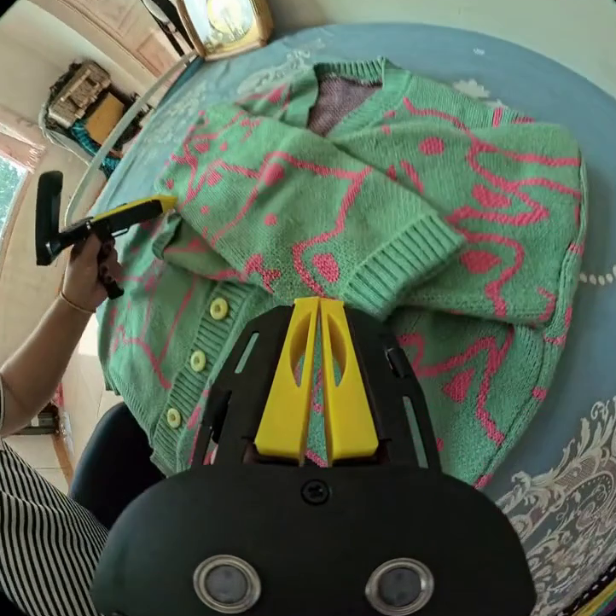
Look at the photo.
Who is nearer to the camera, the surface at (x=346, y=232) or the surface at (x=178, y=356)?
1) the surface at (x=346, y=232) 2) the surface at (x=178, y=356)
Answer: 1)
how far away is the surface at (x=470, y=255) from the camera in this shot
1) 7.0 inches 2) 3.4 inches
Answer: 1)
Is the surface at (x=194, y=340) less than 30 inches out from the lens?
1) No 2) Yes
Answer: 2)
Distance between the surface at (x=413, y=341) and the surface at (x=213, y=231) please
1) 11.4 inches 2) 5.7 inches
Answer: 1)
depth from camera for the surface at (x=213, y=231)
1) 37.8 inches 2) 12.3 inches 3) 21.6 inches 4) 7.0 inches
Answer: 2)
depth check: the surface at (x=168, y=310) vs the surface at (x=413, y=341), which is farther
1) the surface at (x=413, y=341) 2) the surface at (x=168, y=310)
Answer: 2)
Between the surface at (x=470, y=255) and the surface at (x=168, y=310), how far is it?
1) 16.2 inches 2) 27.9 inches
Answer: 1)
